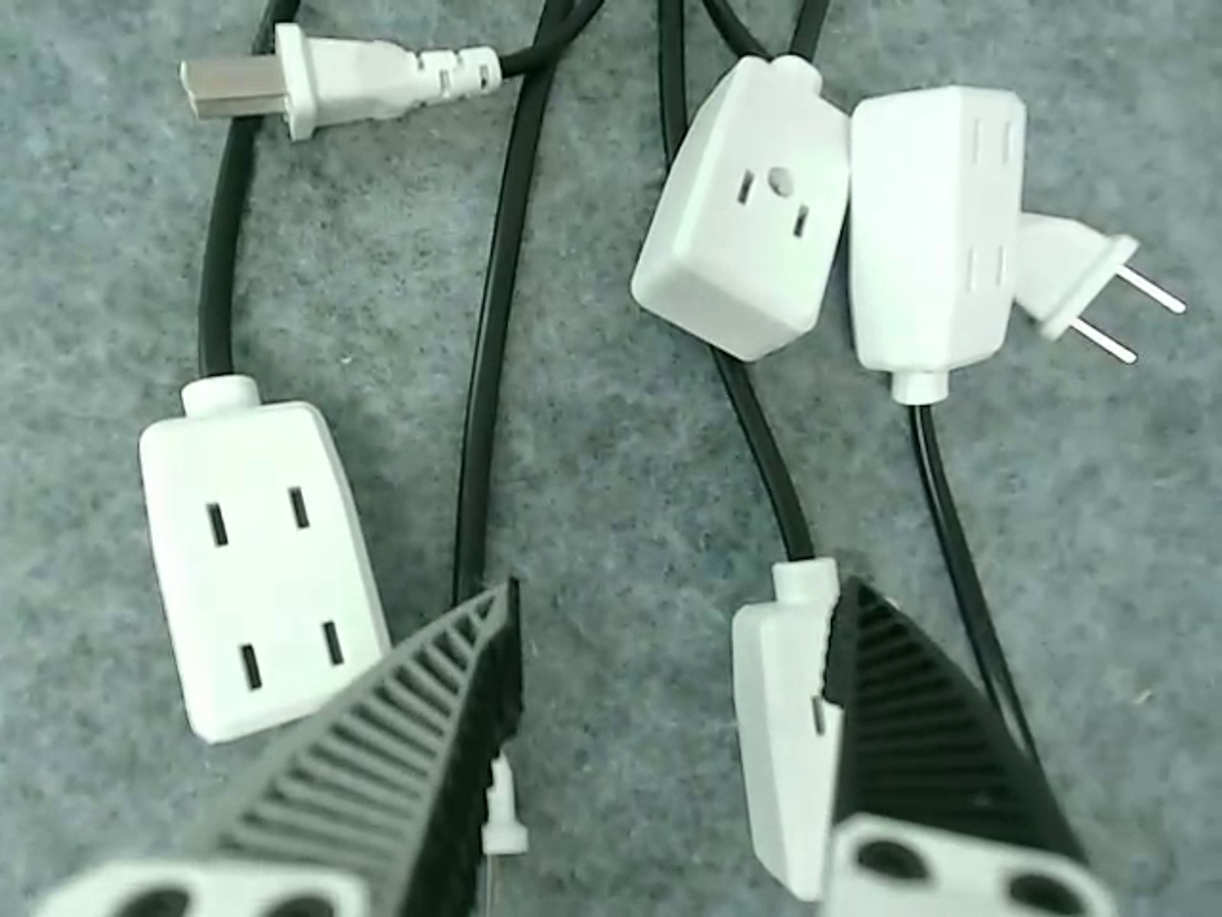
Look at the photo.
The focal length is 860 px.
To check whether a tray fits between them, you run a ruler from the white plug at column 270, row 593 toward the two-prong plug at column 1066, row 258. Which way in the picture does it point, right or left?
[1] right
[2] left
[1]
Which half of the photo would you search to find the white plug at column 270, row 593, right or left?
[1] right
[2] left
[2]
